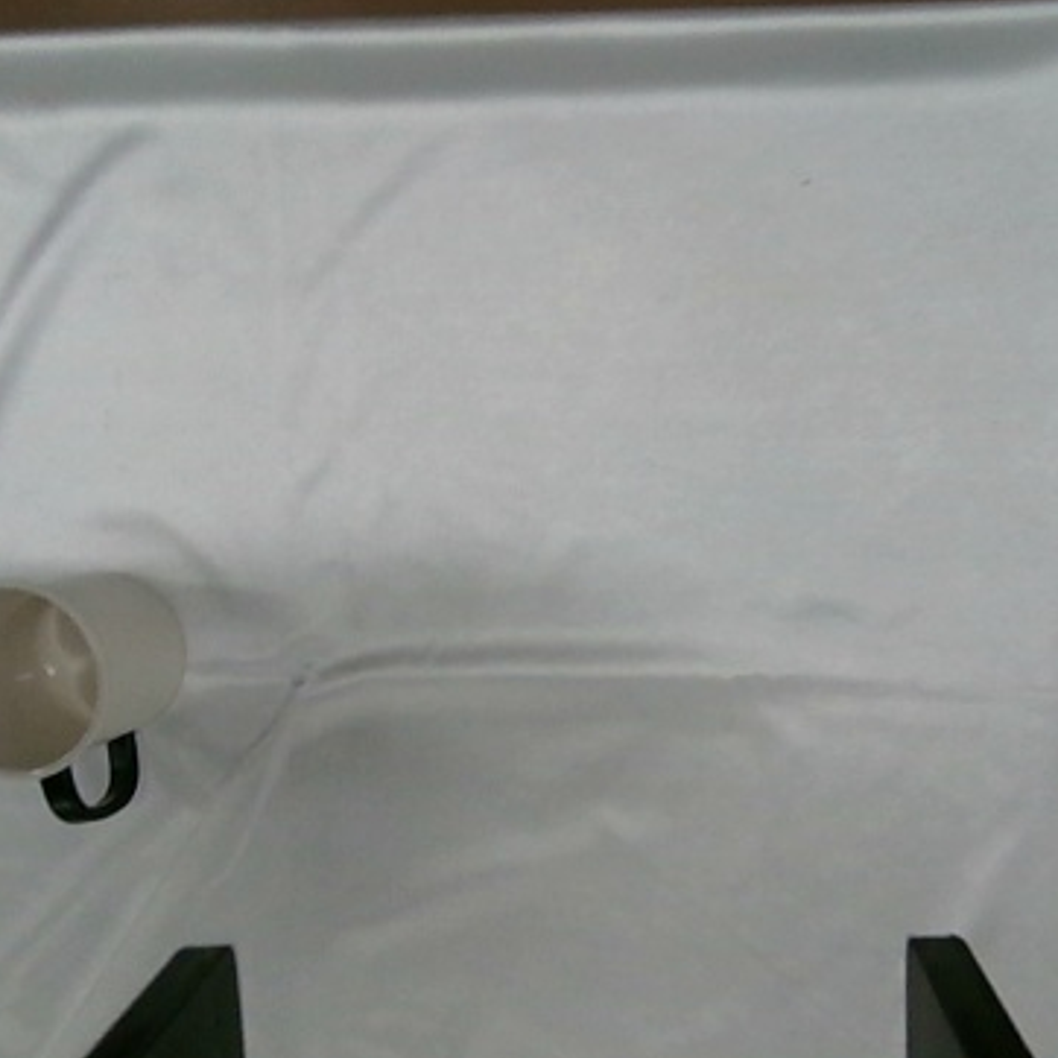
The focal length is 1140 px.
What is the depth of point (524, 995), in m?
0.607
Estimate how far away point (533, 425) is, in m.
0.584
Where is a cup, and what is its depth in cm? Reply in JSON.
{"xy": [39, 670], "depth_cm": 60.4}
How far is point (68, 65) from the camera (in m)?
0.592
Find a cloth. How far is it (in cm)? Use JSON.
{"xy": [603, 416], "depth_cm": 57.9}
